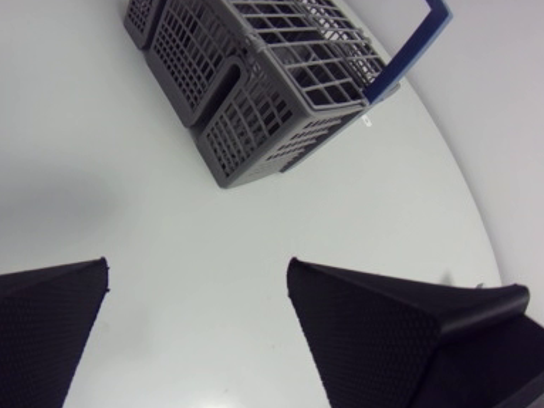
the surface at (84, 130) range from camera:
22 cm
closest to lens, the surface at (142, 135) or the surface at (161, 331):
the surface at (161, 331)
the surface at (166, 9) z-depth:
22 cm
